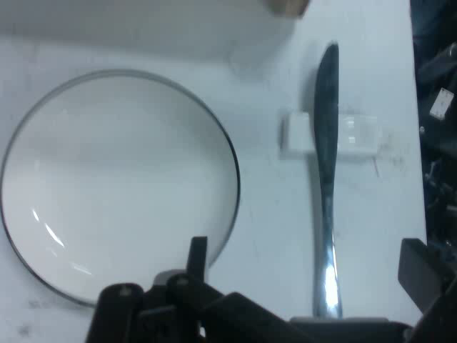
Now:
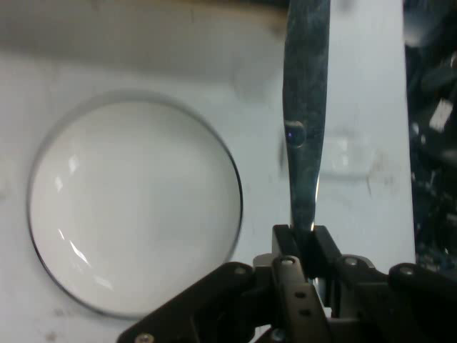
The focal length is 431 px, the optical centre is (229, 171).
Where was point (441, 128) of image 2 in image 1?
[442, 116]
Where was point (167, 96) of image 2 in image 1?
[156, 71]
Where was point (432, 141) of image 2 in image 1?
[432, 129]
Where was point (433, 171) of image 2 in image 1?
[433, 162]
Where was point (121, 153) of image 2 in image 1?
[106, 133]
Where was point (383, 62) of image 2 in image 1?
[390, 35]
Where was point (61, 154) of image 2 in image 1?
[38, 134]
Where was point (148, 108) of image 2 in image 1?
[135, 84]
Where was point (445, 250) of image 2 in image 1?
[447, 241]
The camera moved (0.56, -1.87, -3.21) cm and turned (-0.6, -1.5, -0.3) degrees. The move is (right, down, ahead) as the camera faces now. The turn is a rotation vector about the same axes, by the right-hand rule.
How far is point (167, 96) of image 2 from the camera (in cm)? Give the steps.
Match in image 1: (156, 71)
Lens distortion: small
Without the rotation = (156, 71) rotated by (0.6, 1.5, 0.3) degrees = (168, 66)
Disparity in y = 66 - 96 = -30 px
Pixels from centre = 66 - 171 = -105 px
Depth = (focal length * move down - pixels from centre * move ahead) / disparity = (431 * (-1.87) - (-105) * (-3.21)) / (-30) = (-805.97 - 337.05) / (-30) = -1143.02 / (-30) = 38.1 cm
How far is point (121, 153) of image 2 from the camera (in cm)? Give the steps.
Match in image 1: (106, 133)
Lens distortion: small
Without the rotation = (106, 133) rotated by (0.6, 1.5, 0.3) degrees = (118, 128)
Disparity in y = 128 - 153 = -25 px
Pixels from centre = 128 - 171 = -43 px
Depth = (focal length * move down - pixels from centre * move ahead) / disparity = (431 * (-1.87) - (-43) * (-3.21)) / (-25) = (-805.97 - 138.03) / (-25) = -944 / (-25) = 37.8 cm
